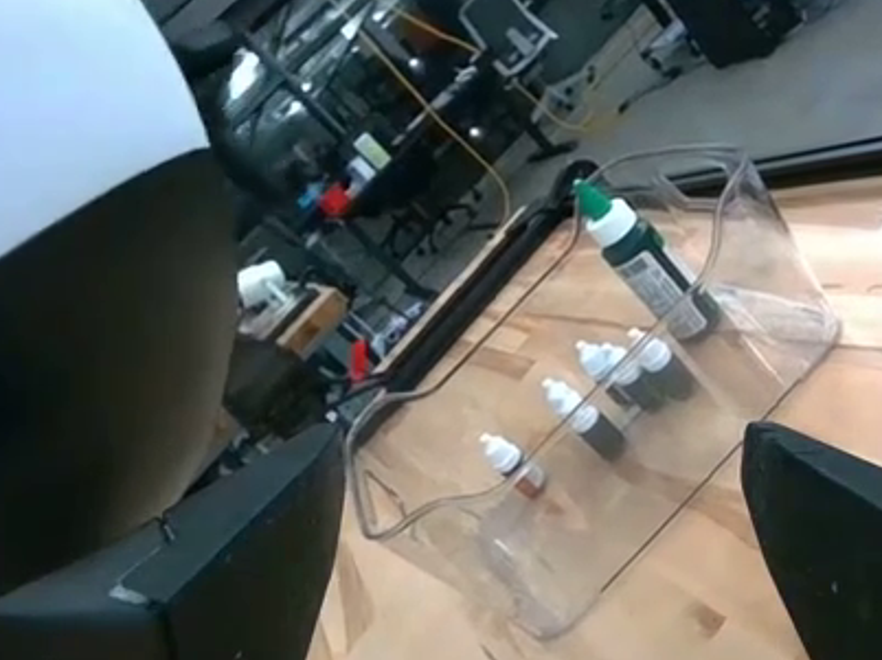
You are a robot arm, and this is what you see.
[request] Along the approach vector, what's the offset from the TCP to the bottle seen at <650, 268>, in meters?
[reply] 0.277 m.
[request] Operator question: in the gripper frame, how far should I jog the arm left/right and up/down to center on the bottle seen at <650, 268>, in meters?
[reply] Right: 0.073 m / down: 0.042 m.
